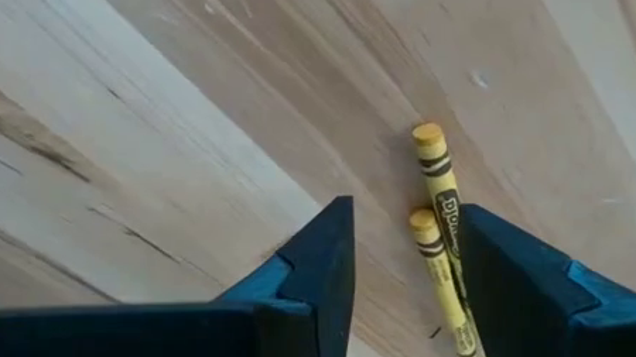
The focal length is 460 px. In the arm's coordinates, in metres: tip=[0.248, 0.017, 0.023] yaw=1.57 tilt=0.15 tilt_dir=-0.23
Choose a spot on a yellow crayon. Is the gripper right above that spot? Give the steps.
Yellow crayon: at (424, 226)
Spot straight below the gripper: (413, 155)
Gap right in the picture ≈ 0.005 m
Gap up in the picture ≈ -0.027 m
Picture right, in the arm's axes = (cos(yaw), sin(yaw)) = (cos(1.57), sin(1.57)) = (0.001, 1.000)
Picture up, in the arm's axes = (-sin(yaw), cos(yaw)) = (-1.000, 0.001)
Move = gap right × picture right + gap up × picture up = 0.005 × (0.001, 1.000) + (-0.027) × (-1.000, 0.001) = (0.027, 0.005) m
New position = tip + move = (0.248, 0.017) + (0.027, 0.005) = (0.275, 0.022) m
Distance to move = √(0.027² + 0.005²) = 0.027 m
Lined up (within 0.02 m)? 0.027 ≥ 0.02, so no
